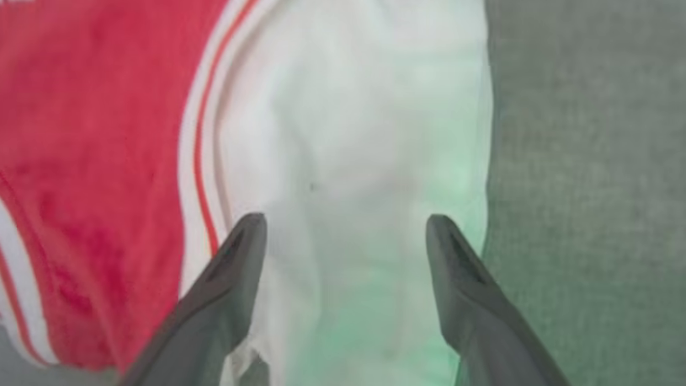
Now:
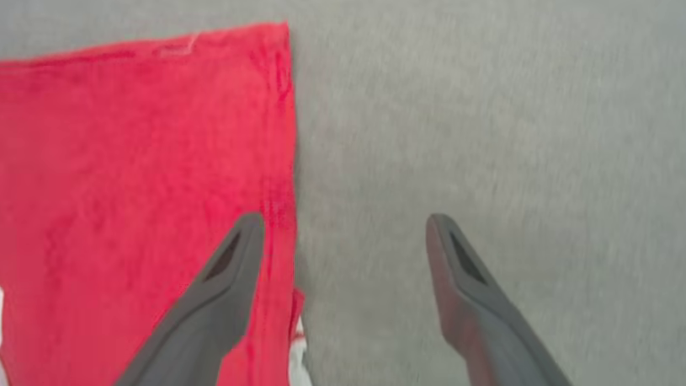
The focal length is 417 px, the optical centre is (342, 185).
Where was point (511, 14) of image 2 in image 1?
out of view
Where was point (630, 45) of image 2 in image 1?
out of view
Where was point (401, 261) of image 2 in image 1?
out of view
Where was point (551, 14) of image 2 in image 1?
out of view
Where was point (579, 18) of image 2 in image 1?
out of view
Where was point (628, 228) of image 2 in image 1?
out of view
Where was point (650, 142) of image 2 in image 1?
out of view
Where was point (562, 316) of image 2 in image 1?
out of view
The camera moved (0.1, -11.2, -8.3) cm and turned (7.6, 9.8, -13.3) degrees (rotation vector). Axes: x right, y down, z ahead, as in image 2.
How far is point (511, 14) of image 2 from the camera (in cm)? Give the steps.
Same point in image 1: out of view, so can't triangulate
Depth ≈ 29.1 cm
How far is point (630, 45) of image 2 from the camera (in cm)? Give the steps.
Same point in image 1: out of view, so can't triangulate
Depth ≈ 28.8 cm
